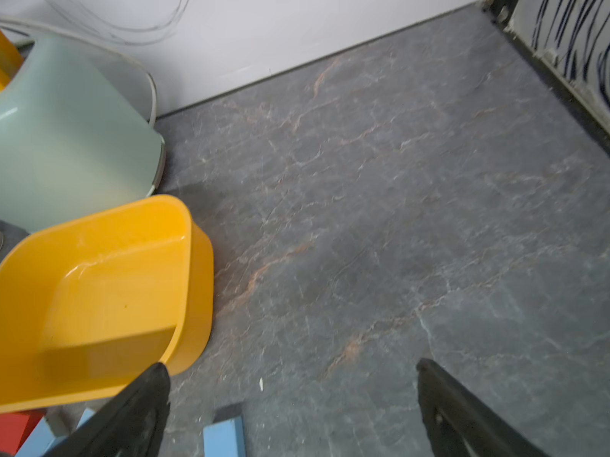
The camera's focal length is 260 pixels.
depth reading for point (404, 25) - 39.4 cm
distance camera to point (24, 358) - 26.5 cm
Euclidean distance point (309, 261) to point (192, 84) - 36.1 cm
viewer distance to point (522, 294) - 21.4 cm
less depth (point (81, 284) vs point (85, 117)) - point (85, 117)
